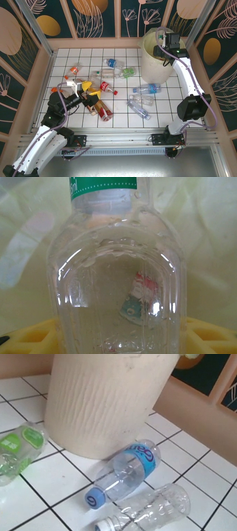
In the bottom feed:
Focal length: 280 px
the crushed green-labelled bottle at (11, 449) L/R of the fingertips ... left
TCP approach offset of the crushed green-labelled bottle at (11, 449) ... 11.5in
